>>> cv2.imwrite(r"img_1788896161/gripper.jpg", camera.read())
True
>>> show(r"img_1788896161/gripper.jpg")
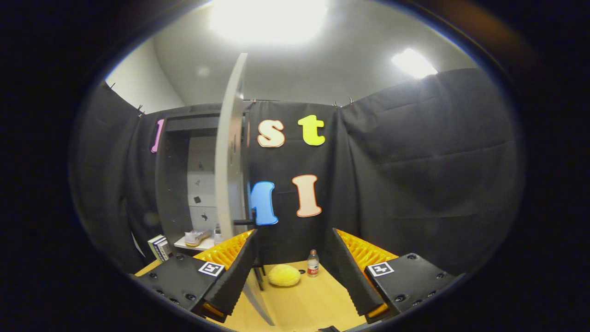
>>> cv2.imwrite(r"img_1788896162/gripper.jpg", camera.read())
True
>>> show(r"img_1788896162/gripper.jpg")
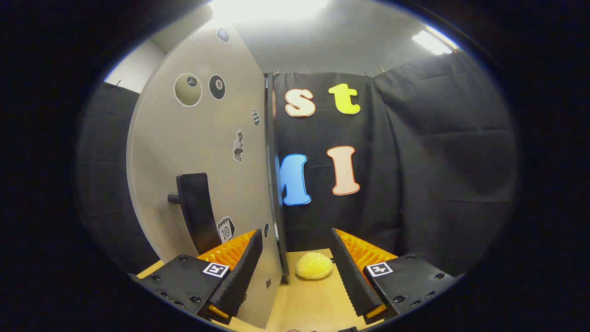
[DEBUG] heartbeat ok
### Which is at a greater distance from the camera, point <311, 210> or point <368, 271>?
point <311, 210>

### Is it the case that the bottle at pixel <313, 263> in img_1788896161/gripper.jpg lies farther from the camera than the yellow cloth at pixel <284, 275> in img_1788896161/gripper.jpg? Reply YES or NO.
YES

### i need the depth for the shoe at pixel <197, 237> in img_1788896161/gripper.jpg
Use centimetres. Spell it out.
forty-six centimetres

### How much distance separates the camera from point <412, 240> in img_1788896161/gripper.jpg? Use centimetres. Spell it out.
fifty-three centimetres

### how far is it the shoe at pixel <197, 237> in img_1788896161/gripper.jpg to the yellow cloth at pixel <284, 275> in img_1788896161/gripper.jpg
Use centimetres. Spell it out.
forty centimetres

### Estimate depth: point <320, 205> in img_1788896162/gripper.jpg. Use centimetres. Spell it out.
seventy-eight centimetres

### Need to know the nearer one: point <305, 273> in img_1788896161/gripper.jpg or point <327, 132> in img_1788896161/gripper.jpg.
point <305, 273> in img_1788896161/gripper.jpg

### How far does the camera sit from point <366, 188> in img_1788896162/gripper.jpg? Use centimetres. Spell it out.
seventy-six centimetres

